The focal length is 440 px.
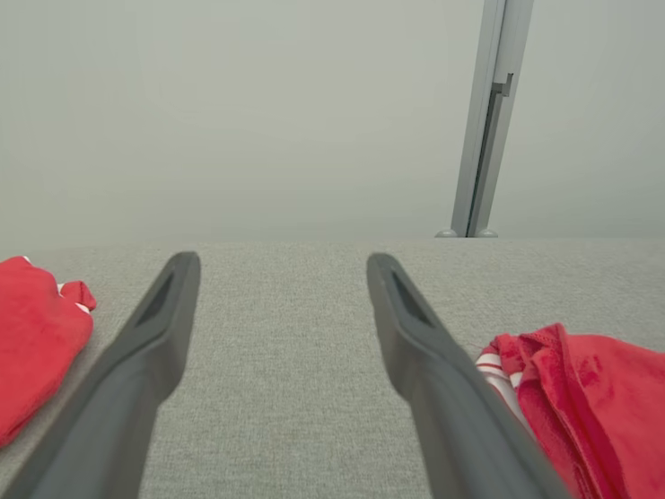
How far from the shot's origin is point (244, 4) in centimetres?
60.6

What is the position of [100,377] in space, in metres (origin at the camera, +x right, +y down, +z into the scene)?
(-0.037, 0.021, 0.068)

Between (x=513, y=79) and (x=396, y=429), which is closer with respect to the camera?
(x=396, y=429)

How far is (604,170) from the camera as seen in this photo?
75.2 centimetres

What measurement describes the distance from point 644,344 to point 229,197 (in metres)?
0.599

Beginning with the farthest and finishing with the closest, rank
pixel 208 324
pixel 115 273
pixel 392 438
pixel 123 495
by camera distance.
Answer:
pixel 115 273 > pixel 208 324 > pixel 392 438 > pixel 123 495

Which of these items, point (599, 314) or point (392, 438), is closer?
point (392, 438)

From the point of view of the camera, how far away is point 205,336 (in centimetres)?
31.2

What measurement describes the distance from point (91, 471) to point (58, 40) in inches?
29.64

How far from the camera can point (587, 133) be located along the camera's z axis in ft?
2.366

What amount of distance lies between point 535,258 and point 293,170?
16.24 inches

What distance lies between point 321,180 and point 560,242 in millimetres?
381

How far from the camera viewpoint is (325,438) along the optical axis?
0.239 meters

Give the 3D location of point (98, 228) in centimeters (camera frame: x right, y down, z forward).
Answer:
(-42.0, -3.7, 75.5)

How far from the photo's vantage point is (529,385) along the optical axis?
0.232m

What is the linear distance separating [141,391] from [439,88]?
692 millimetres

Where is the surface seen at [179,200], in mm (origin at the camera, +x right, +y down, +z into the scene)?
(-263, -84, 740)

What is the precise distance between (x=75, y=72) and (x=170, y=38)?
0.160 metres

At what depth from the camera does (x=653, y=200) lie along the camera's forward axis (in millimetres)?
781

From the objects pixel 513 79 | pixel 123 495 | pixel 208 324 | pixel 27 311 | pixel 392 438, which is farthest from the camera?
pixel 513 79

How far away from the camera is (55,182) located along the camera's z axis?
712mm

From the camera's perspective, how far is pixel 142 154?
27.50 inches

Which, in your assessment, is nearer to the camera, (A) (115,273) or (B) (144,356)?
(B) (144,356)
